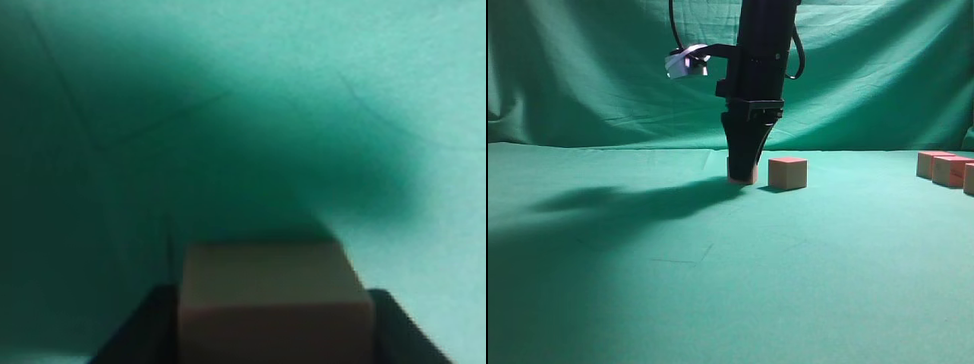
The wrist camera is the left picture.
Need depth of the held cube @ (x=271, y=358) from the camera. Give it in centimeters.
Roughly 10.1cm.

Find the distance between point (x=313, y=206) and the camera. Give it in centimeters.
Roughly 12.7cm.

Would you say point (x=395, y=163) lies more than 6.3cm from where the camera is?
Yes.

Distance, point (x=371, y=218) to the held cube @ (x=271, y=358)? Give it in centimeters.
Roughly 3.9cm.

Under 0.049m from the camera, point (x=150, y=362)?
No.

